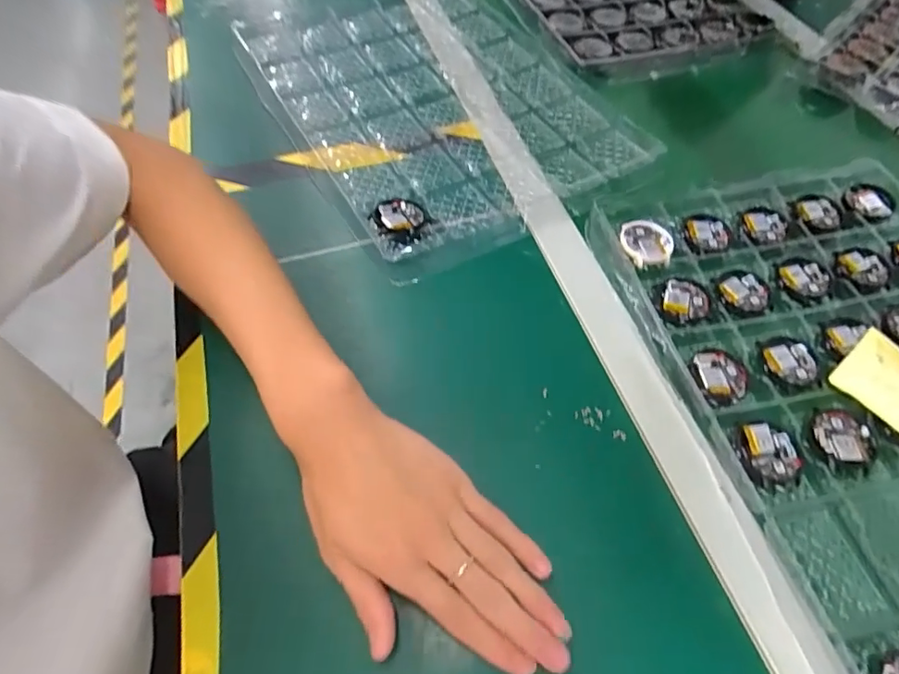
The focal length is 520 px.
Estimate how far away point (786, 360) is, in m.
0.388
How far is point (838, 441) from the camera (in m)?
0.355
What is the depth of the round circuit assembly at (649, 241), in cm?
44.5
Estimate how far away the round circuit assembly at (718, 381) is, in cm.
37.6
